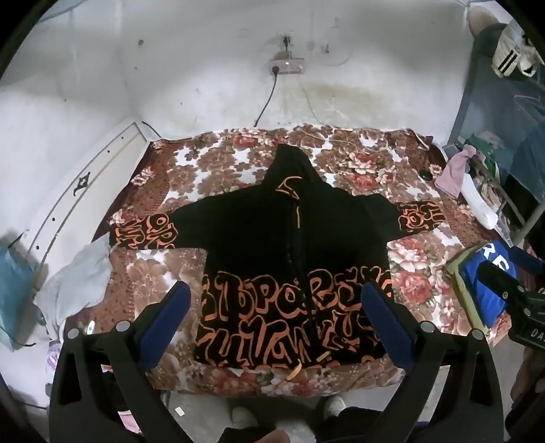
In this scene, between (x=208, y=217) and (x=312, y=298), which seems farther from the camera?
(x=208, y=217)

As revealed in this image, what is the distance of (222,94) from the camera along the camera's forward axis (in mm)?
1007

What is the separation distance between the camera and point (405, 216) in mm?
764

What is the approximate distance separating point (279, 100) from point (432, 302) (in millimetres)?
1208

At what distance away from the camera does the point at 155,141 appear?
113.6 cm

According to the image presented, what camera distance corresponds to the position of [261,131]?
3.767ft

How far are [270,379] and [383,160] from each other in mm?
1131

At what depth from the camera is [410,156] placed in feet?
3.389

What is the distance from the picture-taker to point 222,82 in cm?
95.0

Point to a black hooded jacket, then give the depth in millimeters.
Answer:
(293, 239), 705 millimeters

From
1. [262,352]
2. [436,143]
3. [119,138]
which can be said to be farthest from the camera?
[436,143]

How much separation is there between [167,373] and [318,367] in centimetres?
40.0

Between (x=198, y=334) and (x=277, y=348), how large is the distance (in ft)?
0.655

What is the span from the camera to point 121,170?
904mm

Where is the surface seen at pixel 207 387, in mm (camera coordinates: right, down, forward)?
(-176, 416, 395)

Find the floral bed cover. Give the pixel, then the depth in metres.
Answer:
(211, 164), 1.024 metres

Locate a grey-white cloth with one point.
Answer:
(74, 279)

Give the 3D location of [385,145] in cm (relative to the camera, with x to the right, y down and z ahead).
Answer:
(65.7, -48.1, 107.6)

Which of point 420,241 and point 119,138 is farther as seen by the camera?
point 119,138

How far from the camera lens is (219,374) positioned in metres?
0.409
